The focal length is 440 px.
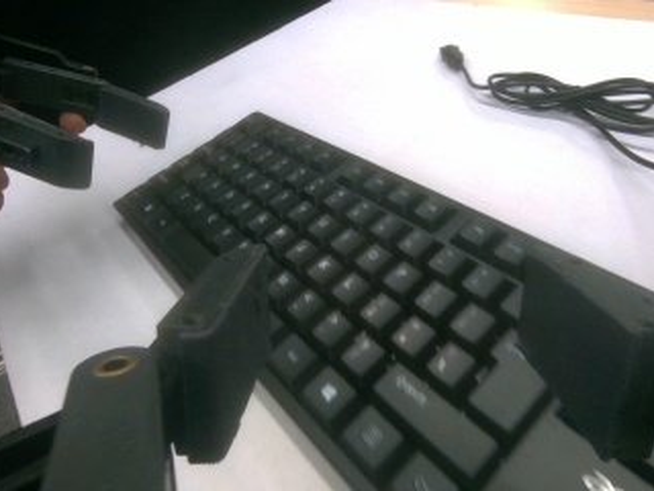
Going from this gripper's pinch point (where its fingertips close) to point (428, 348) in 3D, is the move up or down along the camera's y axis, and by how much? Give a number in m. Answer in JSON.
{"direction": "down", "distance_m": 0.030}

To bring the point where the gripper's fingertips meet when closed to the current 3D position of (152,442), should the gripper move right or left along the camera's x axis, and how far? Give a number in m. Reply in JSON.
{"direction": "left", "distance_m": 0.036}

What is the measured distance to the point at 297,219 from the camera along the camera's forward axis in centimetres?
24.0

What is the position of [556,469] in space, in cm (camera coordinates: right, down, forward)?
(6.9, 6.7, 12.8)

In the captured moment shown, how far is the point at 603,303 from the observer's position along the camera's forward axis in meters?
0.069

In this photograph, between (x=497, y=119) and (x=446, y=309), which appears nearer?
(x=446, y=309)

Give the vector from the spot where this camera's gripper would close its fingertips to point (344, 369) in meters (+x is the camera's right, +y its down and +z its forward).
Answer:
(-0.009, 0.039, 0.061)

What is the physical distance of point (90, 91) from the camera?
0.244 m

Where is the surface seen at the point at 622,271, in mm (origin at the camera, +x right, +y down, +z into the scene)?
(130, 11, 186)

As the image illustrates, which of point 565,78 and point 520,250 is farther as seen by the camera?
point 565,78

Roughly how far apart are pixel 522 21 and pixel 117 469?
18.00 inches

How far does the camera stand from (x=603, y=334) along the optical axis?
6.8cm

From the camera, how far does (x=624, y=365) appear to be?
0.063 m

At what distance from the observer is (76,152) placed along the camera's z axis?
18.4 centimetres

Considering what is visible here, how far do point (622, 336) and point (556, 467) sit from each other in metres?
0.087

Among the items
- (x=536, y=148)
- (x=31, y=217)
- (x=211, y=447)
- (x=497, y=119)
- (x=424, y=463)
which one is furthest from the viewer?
(x=31, y=217)

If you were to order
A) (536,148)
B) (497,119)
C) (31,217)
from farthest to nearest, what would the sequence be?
(31,217) → (497,119) → (536,148)

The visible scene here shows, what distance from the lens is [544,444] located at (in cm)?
13.3

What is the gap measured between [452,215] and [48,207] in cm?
31.4

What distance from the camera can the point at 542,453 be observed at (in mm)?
132

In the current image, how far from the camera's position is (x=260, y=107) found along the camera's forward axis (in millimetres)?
390

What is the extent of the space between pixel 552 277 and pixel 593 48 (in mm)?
333

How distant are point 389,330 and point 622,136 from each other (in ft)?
0.626

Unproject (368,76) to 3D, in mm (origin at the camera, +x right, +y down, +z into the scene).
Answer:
(37, -147, 384)

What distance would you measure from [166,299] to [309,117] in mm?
185

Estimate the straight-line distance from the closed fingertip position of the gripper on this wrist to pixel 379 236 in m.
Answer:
0.103

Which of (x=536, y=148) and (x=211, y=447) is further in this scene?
(x=536, y=148)
